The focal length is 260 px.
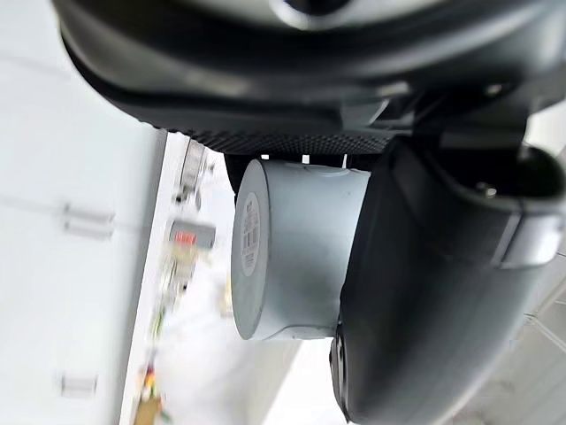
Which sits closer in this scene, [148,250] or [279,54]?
[279,54]

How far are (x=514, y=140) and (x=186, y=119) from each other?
2.65 inches

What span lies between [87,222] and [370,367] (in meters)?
1.033

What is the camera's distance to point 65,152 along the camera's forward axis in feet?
2.445

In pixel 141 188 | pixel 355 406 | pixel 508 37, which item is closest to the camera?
pixel 508 37

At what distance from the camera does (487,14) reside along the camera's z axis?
1.50 inches

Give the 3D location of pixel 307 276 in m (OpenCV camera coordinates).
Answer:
(0.004, 0.017, 0.088)

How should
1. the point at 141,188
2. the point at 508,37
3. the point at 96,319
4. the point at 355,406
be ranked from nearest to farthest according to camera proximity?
1. the point at 508,37
2. the point at 355,406
3. the point at 141,188
4. the point at 96,319

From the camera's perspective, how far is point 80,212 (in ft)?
2.693

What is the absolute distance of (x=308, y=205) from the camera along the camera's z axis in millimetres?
92

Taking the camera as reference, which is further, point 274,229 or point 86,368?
point 86,368

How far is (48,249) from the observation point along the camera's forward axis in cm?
84.0

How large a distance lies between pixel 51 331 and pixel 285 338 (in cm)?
129.2

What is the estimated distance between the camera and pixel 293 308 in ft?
0.287

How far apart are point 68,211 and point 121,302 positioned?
0.375 metres

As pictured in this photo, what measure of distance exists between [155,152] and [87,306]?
2.072 ft

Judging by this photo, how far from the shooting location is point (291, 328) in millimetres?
88

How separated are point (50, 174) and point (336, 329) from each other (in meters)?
1.006

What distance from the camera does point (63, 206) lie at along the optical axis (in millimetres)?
801

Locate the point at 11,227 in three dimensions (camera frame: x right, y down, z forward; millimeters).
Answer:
(-867, 6, 785)

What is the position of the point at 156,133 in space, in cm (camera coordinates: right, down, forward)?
(-40.9, -27.0, 77.5)

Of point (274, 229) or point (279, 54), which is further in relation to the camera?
point (274, 229)

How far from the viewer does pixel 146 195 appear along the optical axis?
0.846 metres
